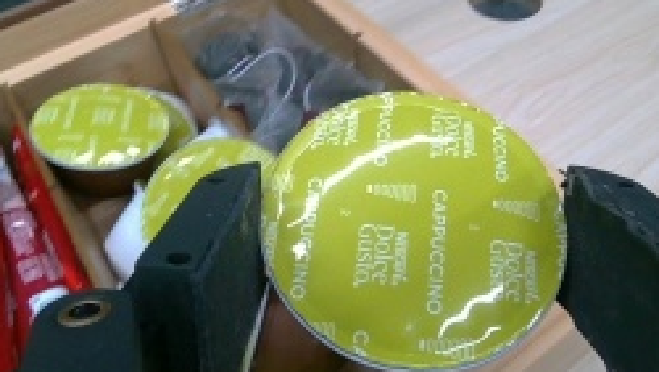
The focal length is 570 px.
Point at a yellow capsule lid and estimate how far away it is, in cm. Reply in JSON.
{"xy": [415, 220], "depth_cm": 8.3}
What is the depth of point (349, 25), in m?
0.261
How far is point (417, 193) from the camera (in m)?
0.086
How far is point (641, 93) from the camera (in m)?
0.327
